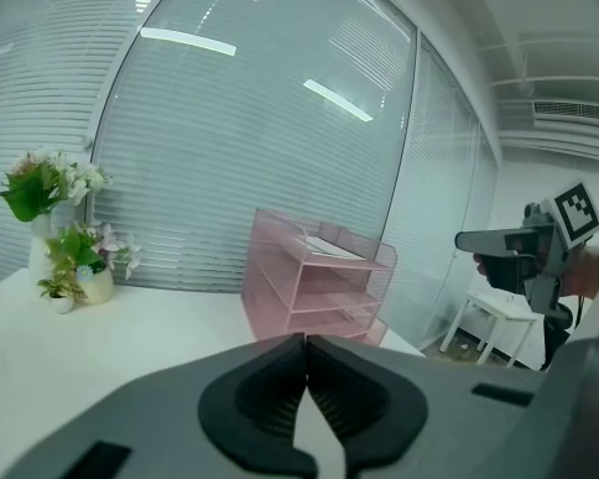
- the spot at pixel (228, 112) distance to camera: 461 millimeters.
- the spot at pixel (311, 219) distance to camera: 628 millimeters.
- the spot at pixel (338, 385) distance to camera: 72 millimeters.
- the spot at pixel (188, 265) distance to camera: 509 millimeters.
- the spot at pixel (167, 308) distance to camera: 397 millimeters.
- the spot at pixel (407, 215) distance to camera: 901 millimeters.
